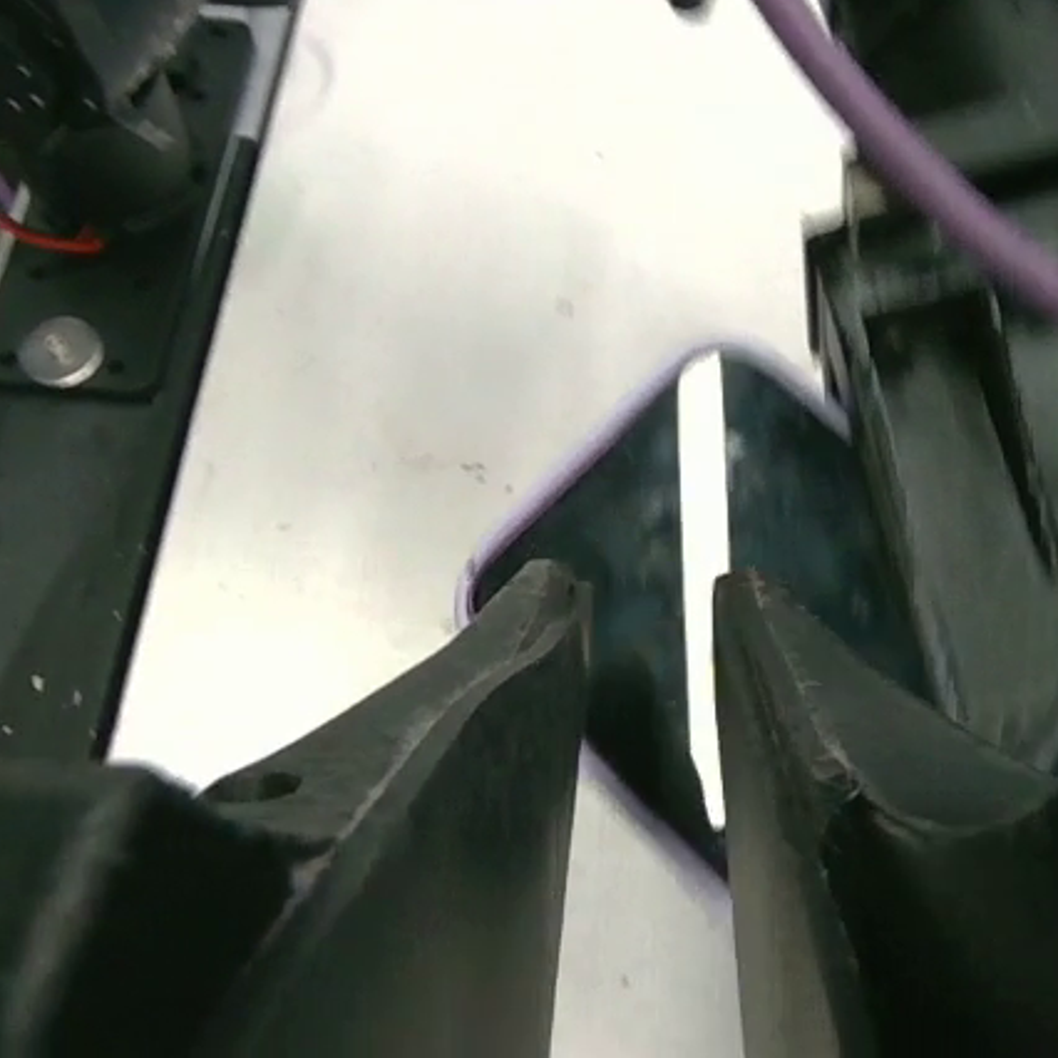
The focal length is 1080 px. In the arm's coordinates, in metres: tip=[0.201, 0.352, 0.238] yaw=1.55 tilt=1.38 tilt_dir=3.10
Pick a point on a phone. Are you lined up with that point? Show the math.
Phone: pixel (709, 488)
Going straight down, the gripper lands at: (583, 859)
Gap right in the picture ≈ 0.012 m
Gap up in the picture ≈ 0.029 m
Picture right, in the arm's axes = (cos(yaw), sin(yaw)) = (cos(1.55), sin(1.55)) = (0.021, 1.000)
Picture up, in the arm's axes = (-sin(yaw), cos(yaw)) = (-1.000, 0.021)
Move = gap right × picture right + gap up × picture up = 0.012 × (0.021, 1.000) + 0.029 × (-1.000, 0.021) = (-0.029, 0.013) m
New position = tip + move = (0.201, 0.352) + (-0.029, 0.013) = (0.172, 0.365) m
Length of the move = √((-0.029)² + 0.013²) = 0.032 m
Lined up (within 0.02 m)? 0.032 ≥ 0.02, so no
